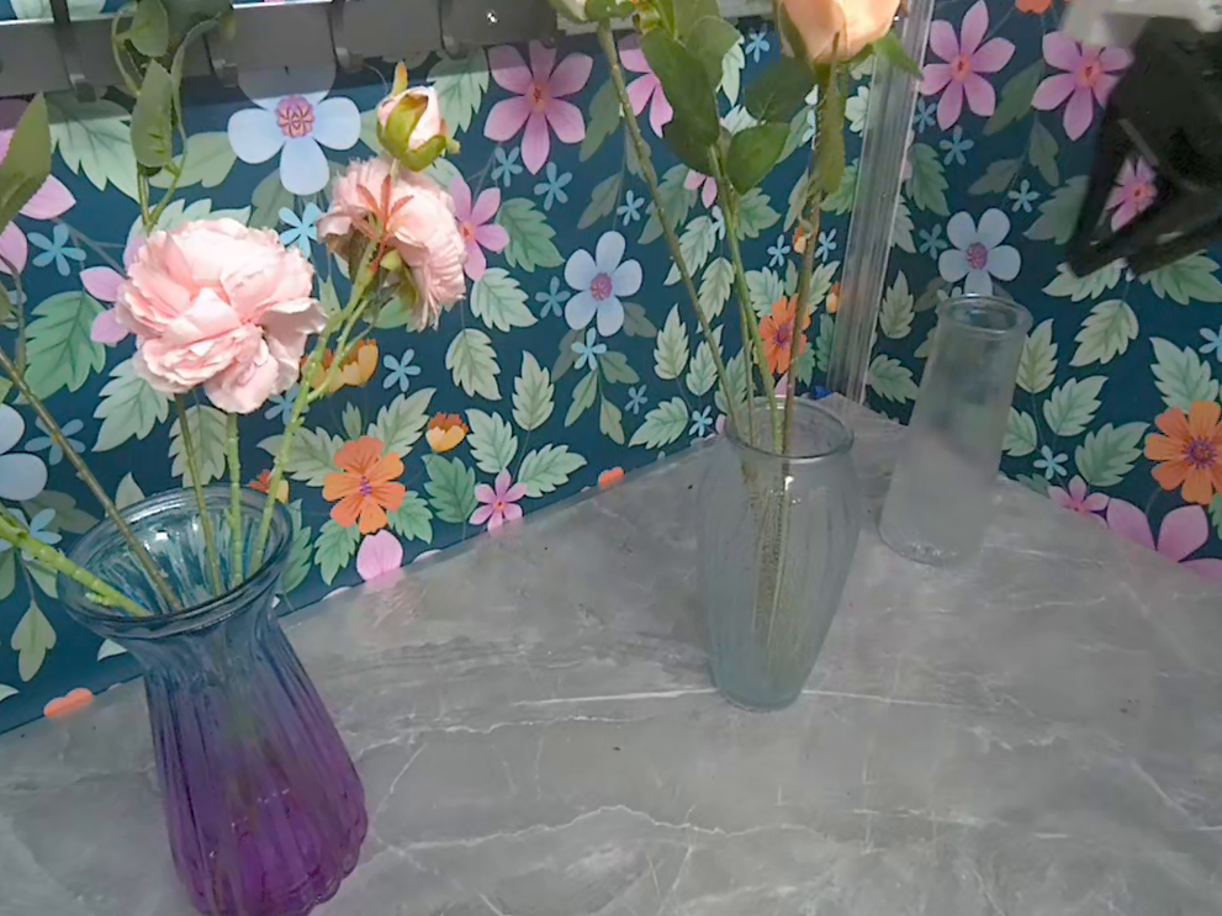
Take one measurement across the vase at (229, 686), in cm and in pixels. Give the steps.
Physical size ≈ 22.5 cm
Edges: (151, 499), (320, 902)
Apparent size = sqrt((320 - 151)^2 + (902 - 499)^2) = 437 px
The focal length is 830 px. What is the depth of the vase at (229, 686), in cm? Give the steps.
Distance from the camera = focal length * physical size / apparent size = 830 * 22.5 / 437 = 42.7 cm
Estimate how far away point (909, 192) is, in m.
0.882
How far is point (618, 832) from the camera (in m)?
0.513
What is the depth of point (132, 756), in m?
0.565
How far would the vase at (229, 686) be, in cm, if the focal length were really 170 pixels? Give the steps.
Distance from the camera = focal length * physical size / apparent size = 170 * 22.5 / 437 = 8.8 cm
